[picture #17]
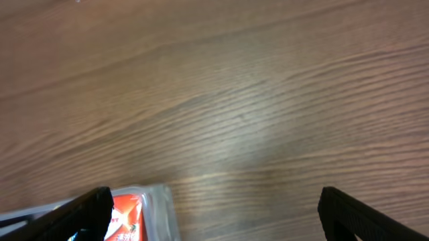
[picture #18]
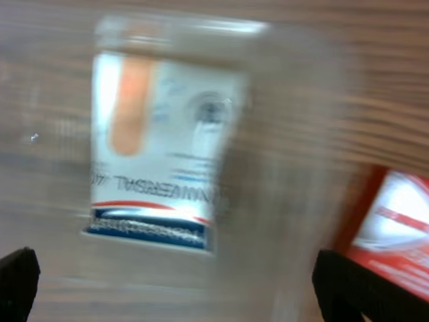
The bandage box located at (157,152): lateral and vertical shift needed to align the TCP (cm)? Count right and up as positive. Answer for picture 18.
(-0.9, 0.7)
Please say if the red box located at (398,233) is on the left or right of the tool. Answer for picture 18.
right
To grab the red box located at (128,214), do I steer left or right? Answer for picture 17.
left
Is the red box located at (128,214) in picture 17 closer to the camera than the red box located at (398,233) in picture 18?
no
